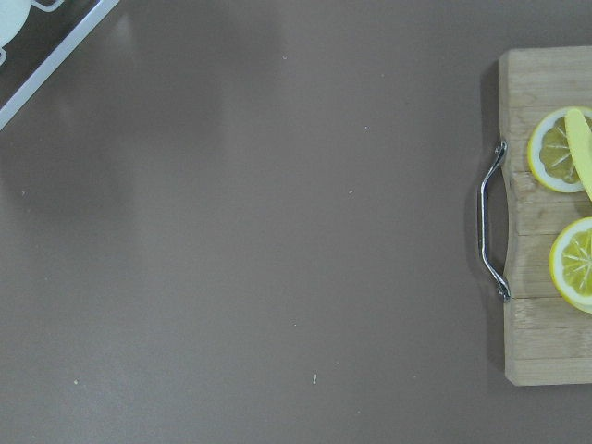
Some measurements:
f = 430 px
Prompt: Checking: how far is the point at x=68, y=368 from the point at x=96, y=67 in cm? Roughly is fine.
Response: 23 centimetres.

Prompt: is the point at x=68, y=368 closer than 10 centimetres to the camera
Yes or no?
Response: No.

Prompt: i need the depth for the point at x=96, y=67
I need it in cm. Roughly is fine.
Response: 32 centimetres.

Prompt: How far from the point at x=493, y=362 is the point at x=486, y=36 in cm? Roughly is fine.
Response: 24 centimetres.

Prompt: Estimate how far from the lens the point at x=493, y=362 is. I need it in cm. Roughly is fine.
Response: 32 centimetres.

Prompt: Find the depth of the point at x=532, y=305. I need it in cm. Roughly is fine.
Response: 30 centimetres.

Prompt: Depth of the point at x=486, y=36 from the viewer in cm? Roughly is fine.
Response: 31 centimetres.

